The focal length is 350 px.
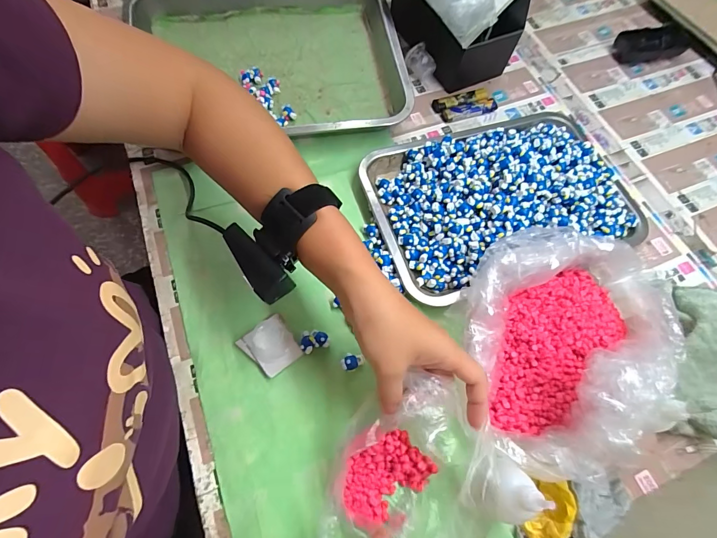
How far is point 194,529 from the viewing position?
413mm

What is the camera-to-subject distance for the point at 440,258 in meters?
0.385

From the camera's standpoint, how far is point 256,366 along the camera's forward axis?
345 mm

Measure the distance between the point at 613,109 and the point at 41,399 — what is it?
693 millimetres

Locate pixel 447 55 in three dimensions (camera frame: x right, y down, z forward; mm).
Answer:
(124, -295, 491)

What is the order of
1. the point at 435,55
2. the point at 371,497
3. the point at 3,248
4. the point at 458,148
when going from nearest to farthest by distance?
the point at 3,248, the point at 371,497, the point at 458,148, the point at 435,55

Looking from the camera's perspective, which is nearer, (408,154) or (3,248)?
(3,248)

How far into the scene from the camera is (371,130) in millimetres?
476

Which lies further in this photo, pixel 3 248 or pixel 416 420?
pixel 416 420

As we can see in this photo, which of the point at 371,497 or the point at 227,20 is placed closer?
the point at 371,497

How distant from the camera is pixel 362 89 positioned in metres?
0.524

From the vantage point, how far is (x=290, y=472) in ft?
1.020

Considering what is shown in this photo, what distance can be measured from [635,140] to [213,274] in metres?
0.584

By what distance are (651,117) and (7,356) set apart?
0.723 metres

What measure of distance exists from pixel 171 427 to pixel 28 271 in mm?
207

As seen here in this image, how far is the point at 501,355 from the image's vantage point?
347mm

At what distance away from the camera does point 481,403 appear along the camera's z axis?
27.7cm

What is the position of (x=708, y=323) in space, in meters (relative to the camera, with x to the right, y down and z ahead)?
(0.348, 0.054, 0.352)

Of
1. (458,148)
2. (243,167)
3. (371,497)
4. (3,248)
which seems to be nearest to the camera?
(3,248)

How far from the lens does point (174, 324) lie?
1.183 feet

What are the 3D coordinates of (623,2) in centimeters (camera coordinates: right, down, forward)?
(45.7, -46.0, 61.1)

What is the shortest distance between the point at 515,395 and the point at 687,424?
0.156 meters

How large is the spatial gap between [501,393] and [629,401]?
9.6cm
